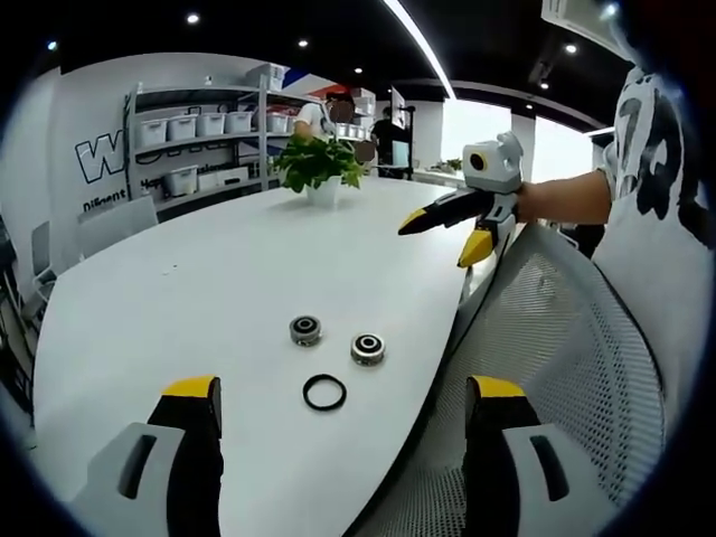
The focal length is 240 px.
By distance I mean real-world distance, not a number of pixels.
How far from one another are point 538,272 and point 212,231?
86.3 cm

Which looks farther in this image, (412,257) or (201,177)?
(201,177)

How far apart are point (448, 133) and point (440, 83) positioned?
50.66 inches

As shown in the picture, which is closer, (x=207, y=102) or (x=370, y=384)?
(x=370, y=384)

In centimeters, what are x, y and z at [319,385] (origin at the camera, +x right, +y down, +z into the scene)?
(-3.8, 12.6, 24.1)

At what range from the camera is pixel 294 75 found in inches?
108.97

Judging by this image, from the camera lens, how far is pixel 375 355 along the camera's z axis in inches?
10.33

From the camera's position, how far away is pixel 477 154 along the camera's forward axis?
0.244 meters

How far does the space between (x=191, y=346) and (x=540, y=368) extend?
1.387 feet

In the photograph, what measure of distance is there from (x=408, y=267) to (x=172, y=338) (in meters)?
0.462

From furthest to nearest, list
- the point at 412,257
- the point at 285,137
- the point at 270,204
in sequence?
the point at 285,137, the point at 270,204, the point at 412,257

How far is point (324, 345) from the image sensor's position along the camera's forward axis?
0.973ft

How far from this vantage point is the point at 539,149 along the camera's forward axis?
3.498 metres

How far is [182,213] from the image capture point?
212.8 centimetres

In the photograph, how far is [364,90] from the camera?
3.862m

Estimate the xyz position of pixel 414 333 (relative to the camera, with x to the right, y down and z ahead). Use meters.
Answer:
(0.086, 0.087, 0.319)

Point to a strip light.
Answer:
(425,48)

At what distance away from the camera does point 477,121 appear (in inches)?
158.57
